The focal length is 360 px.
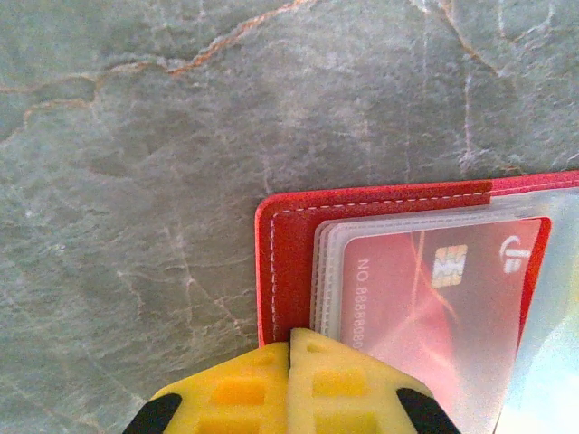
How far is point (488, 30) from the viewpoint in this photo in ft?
0.255

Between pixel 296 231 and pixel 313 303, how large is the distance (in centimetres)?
1.9

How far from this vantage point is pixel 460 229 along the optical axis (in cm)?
8.5

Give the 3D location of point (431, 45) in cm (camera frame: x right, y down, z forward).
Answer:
(3.1, -3.7, 7.6)

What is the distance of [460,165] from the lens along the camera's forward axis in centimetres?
8.9

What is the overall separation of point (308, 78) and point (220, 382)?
6.3 cm

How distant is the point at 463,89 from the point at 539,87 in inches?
0.86

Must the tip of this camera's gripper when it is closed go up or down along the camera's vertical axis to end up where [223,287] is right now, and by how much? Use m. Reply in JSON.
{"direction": "up", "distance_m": 0.018}

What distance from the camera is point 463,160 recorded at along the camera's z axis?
8.8 cm

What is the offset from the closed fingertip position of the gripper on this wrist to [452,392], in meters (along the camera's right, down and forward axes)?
(0.049, 0.018, 0.012)

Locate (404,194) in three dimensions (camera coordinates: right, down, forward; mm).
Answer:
(28, -5, 85)

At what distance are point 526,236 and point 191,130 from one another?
0.293 feet

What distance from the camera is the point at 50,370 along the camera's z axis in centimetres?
8.1

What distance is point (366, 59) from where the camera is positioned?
0.073 meters

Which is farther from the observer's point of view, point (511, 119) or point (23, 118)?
point (511, 119)

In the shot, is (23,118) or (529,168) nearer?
(23,118)

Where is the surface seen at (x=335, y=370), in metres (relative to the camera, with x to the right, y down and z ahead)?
(0.010, 0.030, 0.071)

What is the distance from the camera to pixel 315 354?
77mm

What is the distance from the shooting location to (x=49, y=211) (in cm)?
6.9

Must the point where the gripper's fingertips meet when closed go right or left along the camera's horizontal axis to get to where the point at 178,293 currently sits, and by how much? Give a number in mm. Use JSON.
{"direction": "left", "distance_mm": 26}

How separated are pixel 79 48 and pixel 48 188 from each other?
26 mm

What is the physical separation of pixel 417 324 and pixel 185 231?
6.2cm

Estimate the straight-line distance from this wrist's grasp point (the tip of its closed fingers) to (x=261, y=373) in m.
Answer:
0.024

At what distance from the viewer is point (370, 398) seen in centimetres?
6.1
